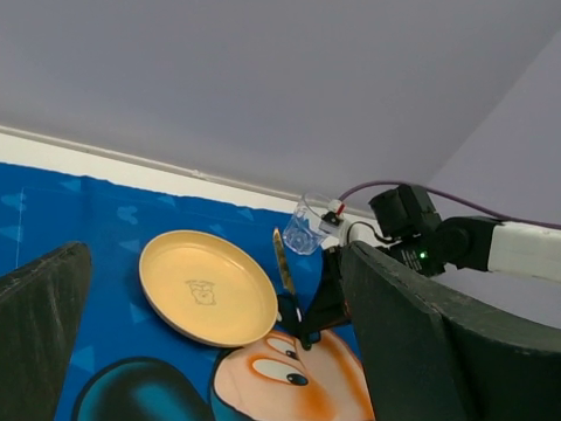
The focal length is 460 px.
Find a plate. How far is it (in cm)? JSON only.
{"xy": [202, 284], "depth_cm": 63.1}
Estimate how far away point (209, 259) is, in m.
0.68
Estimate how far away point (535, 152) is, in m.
0.88
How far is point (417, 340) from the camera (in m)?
0.09
